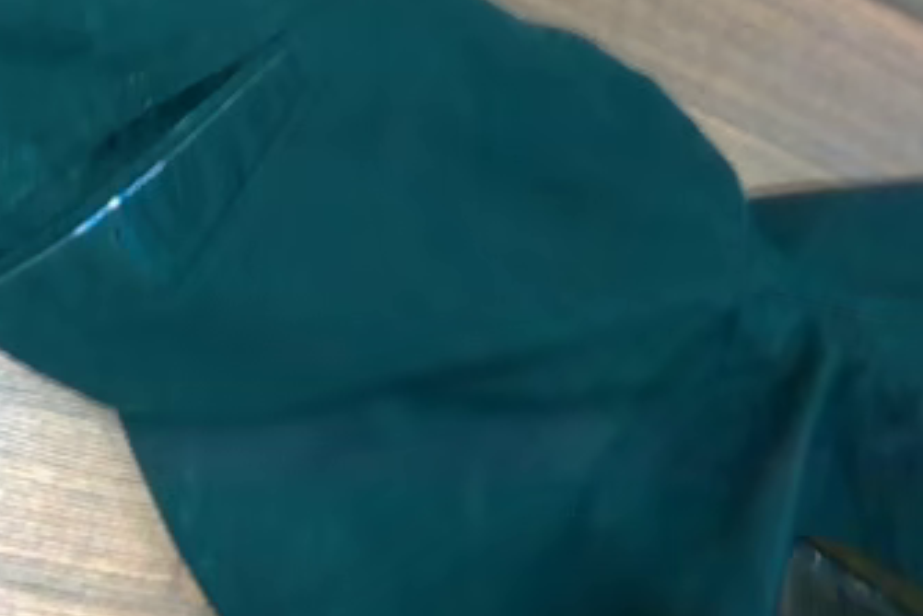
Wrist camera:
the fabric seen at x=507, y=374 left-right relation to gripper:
right
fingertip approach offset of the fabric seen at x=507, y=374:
149 mm
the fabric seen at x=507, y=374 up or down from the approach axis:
down
